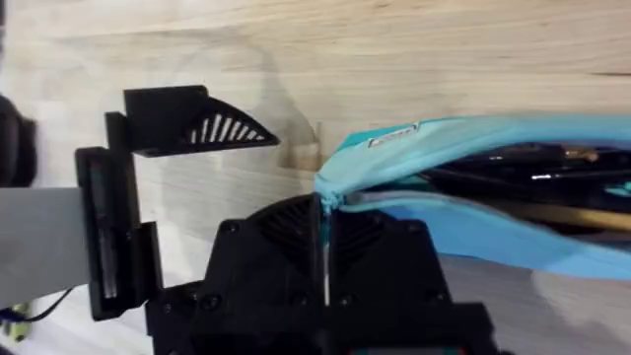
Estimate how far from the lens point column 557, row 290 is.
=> around 248 mm
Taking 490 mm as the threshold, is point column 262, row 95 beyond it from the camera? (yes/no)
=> no
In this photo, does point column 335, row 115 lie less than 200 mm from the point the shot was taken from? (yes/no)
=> no
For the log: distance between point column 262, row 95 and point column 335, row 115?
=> around 83 mm
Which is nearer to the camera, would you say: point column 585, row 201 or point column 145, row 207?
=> point column 585, row 201
